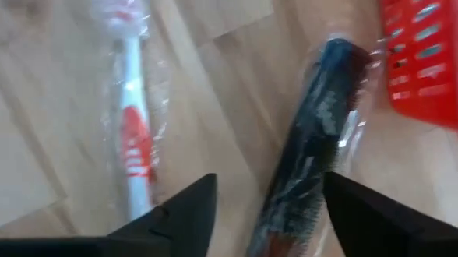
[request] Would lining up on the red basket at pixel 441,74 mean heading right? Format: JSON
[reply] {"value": true}
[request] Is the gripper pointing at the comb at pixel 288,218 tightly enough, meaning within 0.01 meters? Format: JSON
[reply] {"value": false}
